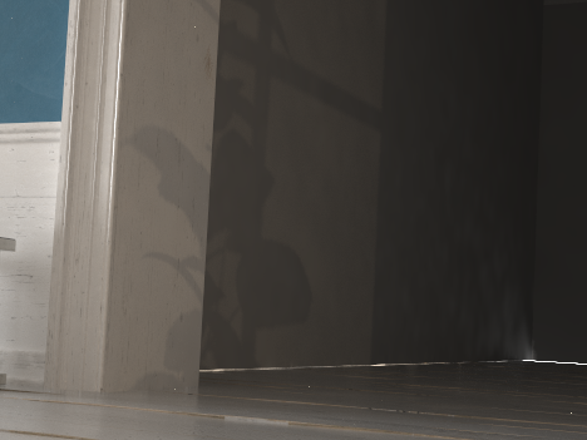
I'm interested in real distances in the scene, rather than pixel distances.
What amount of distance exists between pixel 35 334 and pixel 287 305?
1.85 meters

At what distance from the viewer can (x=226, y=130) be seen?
12.5 feet

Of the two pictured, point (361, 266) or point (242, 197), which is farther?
point (361, 266)

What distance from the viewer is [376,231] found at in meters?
5.13

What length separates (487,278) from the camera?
6882mm

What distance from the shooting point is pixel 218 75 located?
3753 mm

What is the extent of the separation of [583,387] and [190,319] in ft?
5.59

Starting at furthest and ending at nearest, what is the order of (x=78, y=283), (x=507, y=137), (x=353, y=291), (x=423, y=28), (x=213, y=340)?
(x=507, y=137) → (x=423, y=28) → (x=353, y=291) → (x=213, y=340) → (x=78, y=283)

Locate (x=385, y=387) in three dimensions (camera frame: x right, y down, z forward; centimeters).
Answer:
(26, 48, 315)

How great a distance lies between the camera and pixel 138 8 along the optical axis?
8.21 feet

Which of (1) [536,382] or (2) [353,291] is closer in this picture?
(1) [536,382]

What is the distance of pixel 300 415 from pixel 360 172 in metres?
3.00

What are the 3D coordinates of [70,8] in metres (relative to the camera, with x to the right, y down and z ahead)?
(-0.50, -0.47, 2.49)

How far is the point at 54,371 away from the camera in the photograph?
2.40 m

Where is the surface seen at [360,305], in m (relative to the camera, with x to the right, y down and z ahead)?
(0.30, 0.38, 4.95)

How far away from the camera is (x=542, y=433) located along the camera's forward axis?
75.4 inches

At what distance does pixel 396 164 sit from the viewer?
5368mm

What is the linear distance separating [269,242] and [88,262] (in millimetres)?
1722

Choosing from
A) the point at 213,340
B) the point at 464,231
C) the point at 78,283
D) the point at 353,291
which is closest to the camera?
the point at 78,283

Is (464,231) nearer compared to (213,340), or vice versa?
(213,340)

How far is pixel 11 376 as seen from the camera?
8.17ft

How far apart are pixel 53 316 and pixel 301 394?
2.10ft

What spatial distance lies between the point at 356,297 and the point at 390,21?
1.35 meters
